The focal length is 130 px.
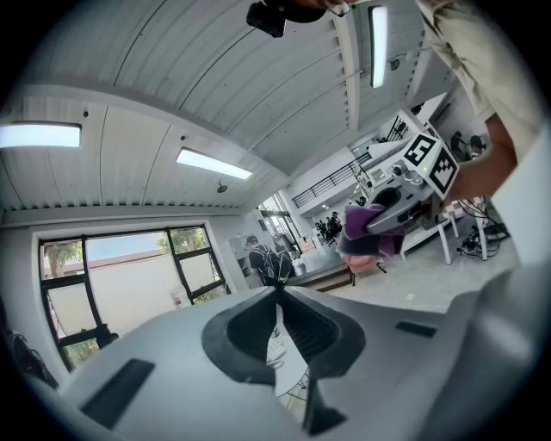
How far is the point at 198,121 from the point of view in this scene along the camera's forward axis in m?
1.105

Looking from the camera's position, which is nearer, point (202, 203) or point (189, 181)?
point (189, 181)

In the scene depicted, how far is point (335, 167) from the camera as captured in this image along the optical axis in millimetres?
7267

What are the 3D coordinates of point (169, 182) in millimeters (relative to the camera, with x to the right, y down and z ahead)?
(-1778, -648, 1730)

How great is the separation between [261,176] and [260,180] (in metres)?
0.196

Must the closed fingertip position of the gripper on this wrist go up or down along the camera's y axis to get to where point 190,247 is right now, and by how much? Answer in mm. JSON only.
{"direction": "down", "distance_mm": 557}

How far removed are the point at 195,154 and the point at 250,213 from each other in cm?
343.4

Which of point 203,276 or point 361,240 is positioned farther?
point 203,276

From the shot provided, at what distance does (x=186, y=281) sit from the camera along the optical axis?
2.178m

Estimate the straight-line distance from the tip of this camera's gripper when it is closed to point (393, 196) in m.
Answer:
0.264

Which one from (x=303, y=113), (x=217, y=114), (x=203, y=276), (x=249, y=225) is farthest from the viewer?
(x=249, y=225)

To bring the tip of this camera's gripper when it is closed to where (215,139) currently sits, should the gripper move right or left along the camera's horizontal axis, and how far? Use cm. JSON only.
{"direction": "left", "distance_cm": 75.6}

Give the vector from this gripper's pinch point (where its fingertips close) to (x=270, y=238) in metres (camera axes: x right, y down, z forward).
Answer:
(-0.241, 0.581, 4.720)

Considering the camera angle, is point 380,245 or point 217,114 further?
point 217,114

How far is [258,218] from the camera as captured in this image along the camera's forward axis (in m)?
4.843

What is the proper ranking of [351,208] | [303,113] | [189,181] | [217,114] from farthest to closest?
[189,181], [303,113], [217,114], [351,208]

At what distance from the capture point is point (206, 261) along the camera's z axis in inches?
110.78

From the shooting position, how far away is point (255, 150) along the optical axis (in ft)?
6.922

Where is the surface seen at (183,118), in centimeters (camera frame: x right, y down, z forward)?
(-92.7, -102.7, 92.0)

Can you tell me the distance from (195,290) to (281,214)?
517.6 cm

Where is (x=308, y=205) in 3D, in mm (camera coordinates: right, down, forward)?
(2065, -1039, 8280)

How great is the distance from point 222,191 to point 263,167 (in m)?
1.066

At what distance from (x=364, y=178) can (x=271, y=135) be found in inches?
70.72

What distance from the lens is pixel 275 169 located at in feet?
8.547

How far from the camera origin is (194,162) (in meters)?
1.312

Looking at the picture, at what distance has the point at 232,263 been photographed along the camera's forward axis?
2703 mm

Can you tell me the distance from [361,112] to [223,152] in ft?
9.767
